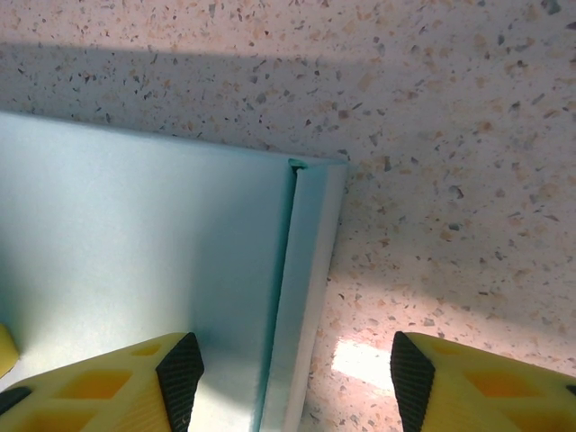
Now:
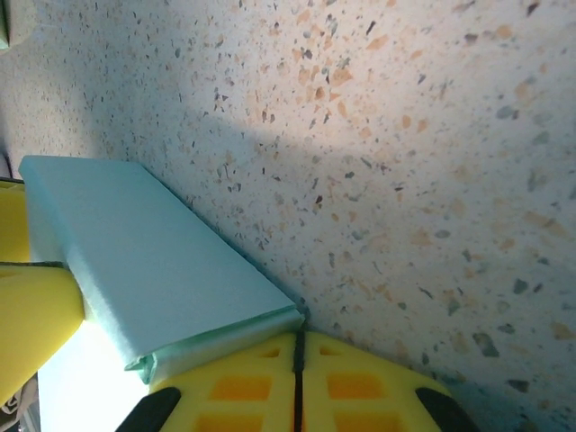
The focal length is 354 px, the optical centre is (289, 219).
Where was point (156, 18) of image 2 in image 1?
out of view
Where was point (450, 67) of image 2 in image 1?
out of view
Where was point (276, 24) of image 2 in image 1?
out of view
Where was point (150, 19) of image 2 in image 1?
out of view
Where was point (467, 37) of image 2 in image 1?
out of view
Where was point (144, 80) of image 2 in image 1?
out of view
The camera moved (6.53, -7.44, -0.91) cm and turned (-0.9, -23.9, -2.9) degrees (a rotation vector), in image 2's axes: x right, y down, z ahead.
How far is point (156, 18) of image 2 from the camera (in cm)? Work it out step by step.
In image 1: out of view, so can't triangulate
Estimated depth ~ 12.6 cm
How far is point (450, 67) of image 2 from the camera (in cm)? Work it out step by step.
In image 1: out of view, so can't triangulate
Estimated depth ~ 6.0 cm
